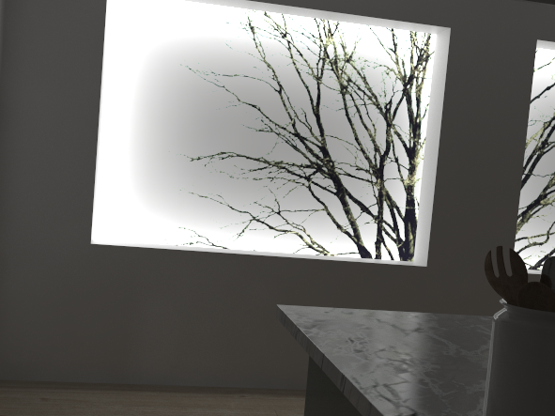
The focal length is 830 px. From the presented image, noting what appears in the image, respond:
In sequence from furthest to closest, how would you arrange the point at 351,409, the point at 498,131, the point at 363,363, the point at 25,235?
the point at 498,131, the point at 25,235, the point at 351,409, the point at 363,363

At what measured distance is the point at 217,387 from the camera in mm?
4231

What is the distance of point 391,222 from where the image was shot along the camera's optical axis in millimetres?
4786

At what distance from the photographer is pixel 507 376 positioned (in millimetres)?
1277

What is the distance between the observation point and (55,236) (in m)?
4.10

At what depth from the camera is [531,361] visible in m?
1.25

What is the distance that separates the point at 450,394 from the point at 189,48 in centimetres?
335

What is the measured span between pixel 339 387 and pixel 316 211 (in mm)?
3080

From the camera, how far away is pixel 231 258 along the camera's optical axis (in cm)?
424

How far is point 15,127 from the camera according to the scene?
4.04 meters

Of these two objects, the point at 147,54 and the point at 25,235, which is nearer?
the point at 25,235

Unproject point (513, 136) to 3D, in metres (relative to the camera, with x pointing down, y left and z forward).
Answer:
(-0.38, -1.27, 4.45)

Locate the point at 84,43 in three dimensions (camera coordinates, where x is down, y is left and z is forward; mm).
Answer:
(-780, 918, 4072)

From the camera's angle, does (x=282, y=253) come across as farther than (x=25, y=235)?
Yes

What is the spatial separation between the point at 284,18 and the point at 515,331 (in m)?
3.59

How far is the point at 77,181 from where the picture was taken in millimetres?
4101

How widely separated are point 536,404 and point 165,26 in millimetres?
3654

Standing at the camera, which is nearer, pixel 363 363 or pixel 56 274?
pixel 363 363

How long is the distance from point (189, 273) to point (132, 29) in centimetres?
134

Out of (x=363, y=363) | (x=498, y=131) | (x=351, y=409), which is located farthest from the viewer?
(x=498, y=131)

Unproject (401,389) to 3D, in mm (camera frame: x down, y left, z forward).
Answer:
(341, -233, 1544)

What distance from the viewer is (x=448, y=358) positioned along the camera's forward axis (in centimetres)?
187

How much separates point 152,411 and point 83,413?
0.30m
